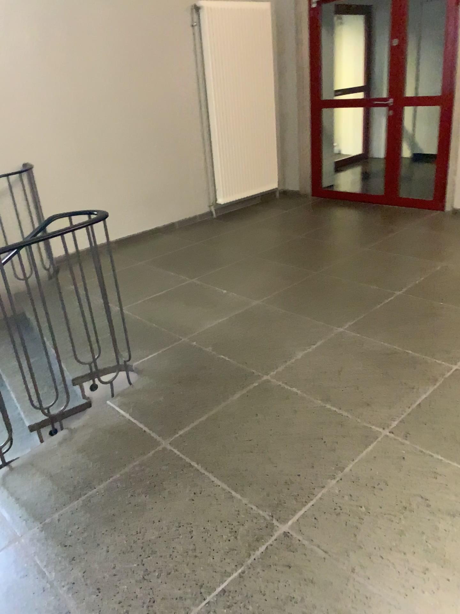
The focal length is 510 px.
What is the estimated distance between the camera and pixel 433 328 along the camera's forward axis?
117 inches

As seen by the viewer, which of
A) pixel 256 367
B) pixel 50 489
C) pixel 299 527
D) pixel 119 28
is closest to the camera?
pixel 299 527

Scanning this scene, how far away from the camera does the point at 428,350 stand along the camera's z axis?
277 centimetres

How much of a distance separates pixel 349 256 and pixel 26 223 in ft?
9.02

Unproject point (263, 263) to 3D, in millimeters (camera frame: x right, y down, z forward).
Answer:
(287, -303, 4238)

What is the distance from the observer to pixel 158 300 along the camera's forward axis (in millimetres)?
3723

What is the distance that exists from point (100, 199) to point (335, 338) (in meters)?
2.87

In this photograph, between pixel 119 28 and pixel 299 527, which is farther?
pixel 119 28

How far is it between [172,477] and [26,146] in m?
3.30

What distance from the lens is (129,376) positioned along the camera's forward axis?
280 cm

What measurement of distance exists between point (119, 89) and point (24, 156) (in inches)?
44.4

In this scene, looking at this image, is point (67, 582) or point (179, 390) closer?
point (67, 582)

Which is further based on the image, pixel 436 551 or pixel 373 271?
pixel 373 271

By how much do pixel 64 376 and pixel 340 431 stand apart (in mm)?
1492

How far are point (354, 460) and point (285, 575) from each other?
59 cm

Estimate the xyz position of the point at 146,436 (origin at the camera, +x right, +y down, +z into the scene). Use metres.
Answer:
(-0.38, 0.62, 2.32)

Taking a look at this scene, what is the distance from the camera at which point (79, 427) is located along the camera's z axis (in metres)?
2.43

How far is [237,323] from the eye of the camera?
129 inches

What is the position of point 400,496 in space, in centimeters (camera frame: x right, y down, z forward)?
(63, 72, 186)

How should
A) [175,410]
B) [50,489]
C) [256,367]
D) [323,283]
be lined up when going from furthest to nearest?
[323,283]
[256,367]
[175,410]
[50,489]

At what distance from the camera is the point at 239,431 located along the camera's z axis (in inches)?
90.6

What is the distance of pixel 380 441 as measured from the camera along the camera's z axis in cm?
215

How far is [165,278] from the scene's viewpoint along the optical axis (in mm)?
4113
